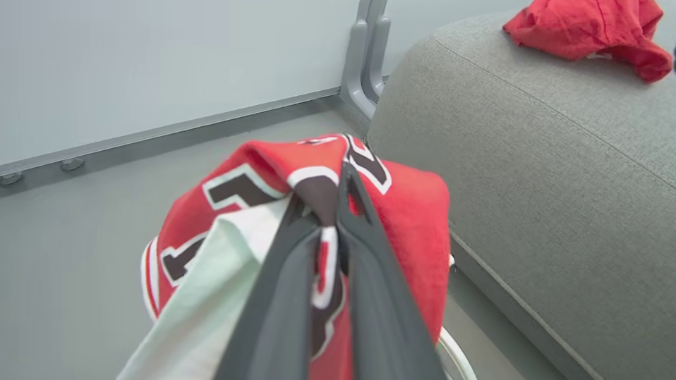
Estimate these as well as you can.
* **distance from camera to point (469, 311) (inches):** 22.2
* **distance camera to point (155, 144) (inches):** 26.4
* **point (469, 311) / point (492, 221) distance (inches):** 7.5
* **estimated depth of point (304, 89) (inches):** 29.3
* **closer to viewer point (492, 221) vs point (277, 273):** point (277, 273)
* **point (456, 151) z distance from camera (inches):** 17.8
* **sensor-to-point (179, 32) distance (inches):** 19.8
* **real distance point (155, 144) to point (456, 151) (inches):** 22.3
